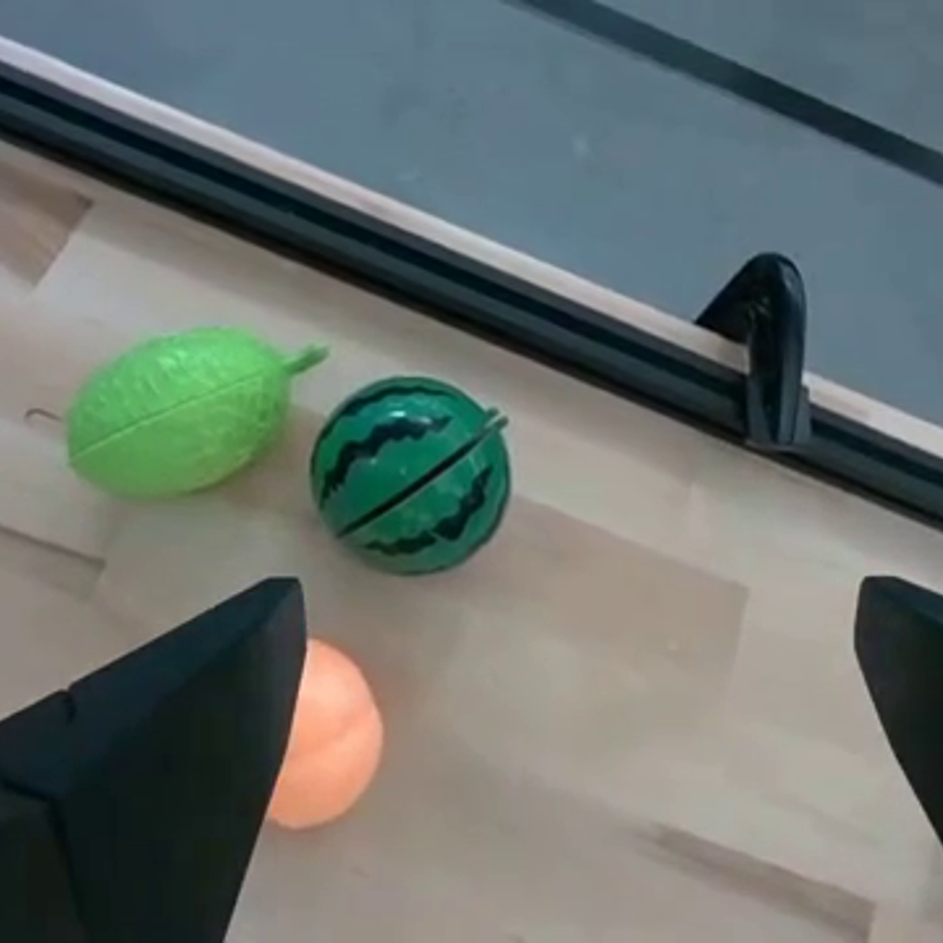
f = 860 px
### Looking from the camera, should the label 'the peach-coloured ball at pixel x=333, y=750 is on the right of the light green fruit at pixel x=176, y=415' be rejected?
no

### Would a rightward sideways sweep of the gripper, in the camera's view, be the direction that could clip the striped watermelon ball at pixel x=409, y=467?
no

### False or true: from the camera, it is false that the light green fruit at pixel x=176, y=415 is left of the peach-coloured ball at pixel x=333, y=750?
false

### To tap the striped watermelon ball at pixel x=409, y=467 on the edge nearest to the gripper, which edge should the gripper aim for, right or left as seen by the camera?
right

